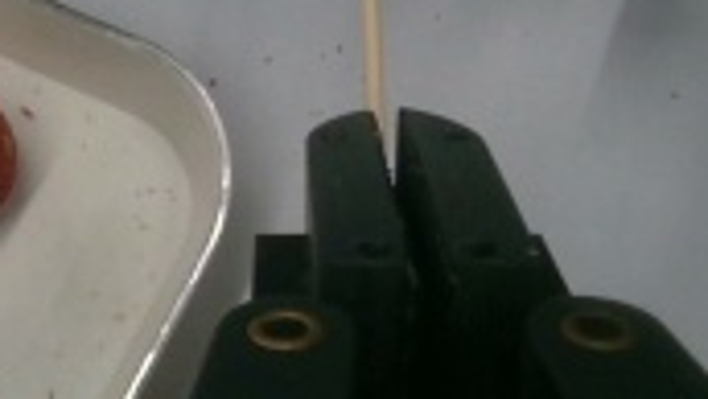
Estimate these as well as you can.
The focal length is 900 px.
Depth reading at the spot at pixel column 586, row 392?
Answer:
~0.064 m
Depth reading at the spot at pixel column 520, row 368?
Answer:
~0.073 m
Depth reading at the spot at pixel column 290, row 6?
Answer:
~0.182 m
Depth reading at the spot at pixel column 570, row 203?
Answer:
~0.170 m
Depth reading at the spot at pixel column 364, row 96?
Answer:
~0.176 m
Depth reading at the spot at pixel column 129, row 6?
Answer:
~0.181 m
Less than 0.2 m between the lens and the spot at pixel column 39, row 244?
Answer:
yes
For the log: distance between the spot at pixel column 290, row 6 and the spot at pixel column 39, row 244?
Answer:
~0.069 m
